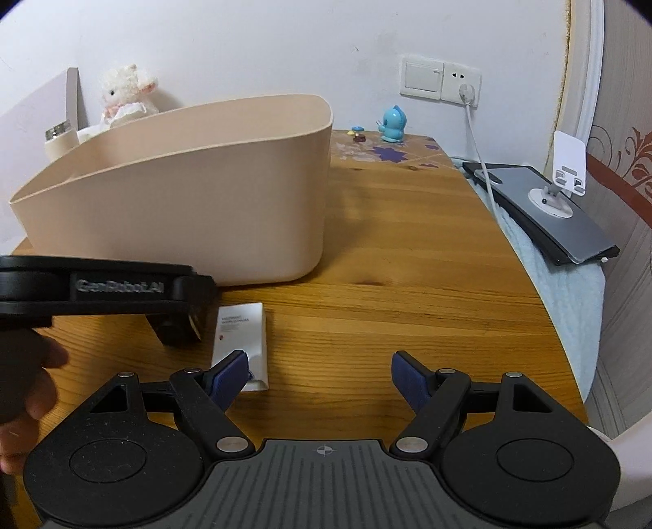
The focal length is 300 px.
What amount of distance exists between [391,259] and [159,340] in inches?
7.82

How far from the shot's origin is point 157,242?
18.0cm

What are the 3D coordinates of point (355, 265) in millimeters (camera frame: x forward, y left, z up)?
(252, -26, 17)

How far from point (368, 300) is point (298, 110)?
220 millimetres

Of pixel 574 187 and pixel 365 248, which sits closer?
pixel 365 248

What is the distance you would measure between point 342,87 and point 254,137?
323mm

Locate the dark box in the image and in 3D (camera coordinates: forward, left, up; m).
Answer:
(179, 332), at (0.182, 0.094, -0.030)

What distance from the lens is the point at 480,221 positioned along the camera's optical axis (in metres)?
0.311

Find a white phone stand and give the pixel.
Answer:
(567, 175)

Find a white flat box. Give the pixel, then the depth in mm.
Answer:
(243, 338), 182 mm

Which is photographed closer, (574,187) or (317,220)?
(317,220)

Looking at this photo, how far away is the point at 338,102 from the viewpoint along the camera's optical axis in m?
0.536

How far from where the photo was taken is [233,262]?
0.665 feet

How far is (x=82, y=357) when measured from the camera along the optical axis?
7.04 inches

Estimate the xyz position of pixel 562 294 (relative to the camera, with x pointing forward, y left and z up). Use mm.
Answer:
(376, -382, -14)

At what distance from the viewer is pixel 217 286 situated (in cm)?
22.1

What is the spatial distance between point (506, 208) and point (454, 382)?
48.2cm

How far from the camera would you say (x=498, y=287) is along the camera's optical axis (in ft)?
0.760

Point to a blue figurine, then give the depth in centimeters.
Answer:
[393, 128], 49.4 centimeters

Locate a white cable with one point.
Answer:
(479, 155)

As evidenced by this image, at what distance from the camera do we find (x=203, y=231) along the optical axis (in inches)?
7.07

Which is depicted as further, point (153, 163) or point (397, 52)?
point (397, 52)
